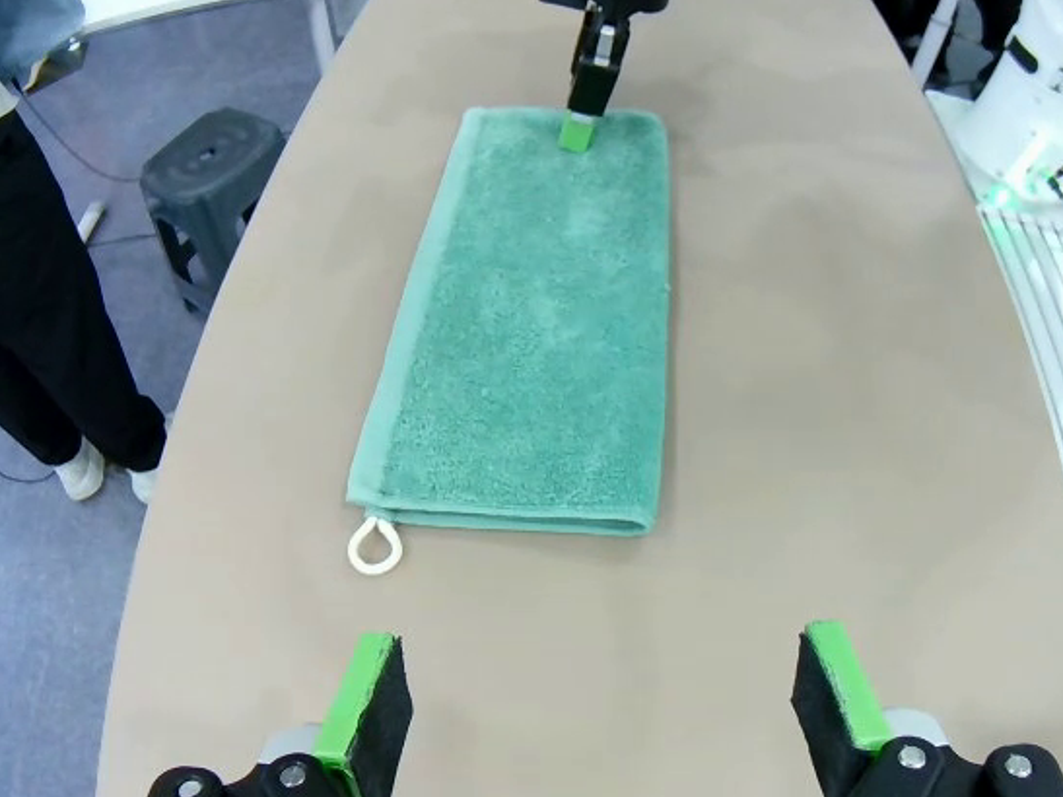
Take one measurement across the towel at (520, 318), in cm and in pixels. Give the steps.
True size ≈ 17.2 cm
Edges: (398, 313), (666, 325)
Apparent size = √((666 - 398)² + (325 - 313)²) = 268 px
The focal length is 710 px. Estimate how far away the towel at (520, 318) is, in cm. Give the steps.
Depth = focal length × true size / apparent size = 710 × 17.2 / 268 = 45.6 cm
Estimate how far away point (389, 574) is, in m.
0.362
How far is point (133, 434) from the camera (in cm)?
112.0
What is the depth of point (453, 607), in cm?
35.7
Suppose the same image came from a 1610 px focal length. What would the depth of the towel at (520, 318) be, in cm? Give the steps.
Depth = focal length × true size / apparent size = 1610 × 17.2 / 268 = 103.3 cm
